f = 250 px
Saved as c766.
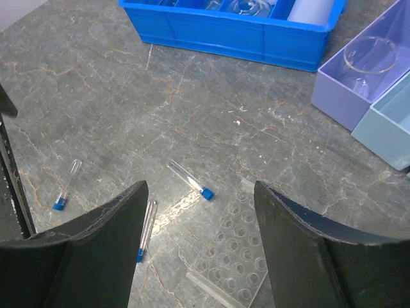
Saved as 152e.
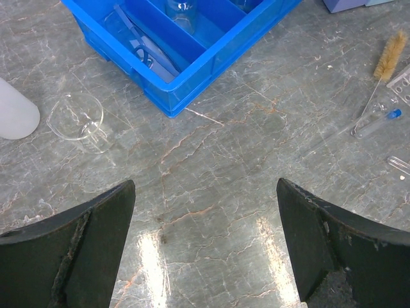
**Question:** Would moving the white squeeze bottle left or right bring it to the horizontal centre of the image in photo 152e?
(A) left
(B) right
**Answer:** (B) right

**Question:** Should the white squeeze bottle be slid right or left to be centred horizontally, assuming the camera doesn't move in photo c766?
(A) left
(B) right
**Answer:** (A) left

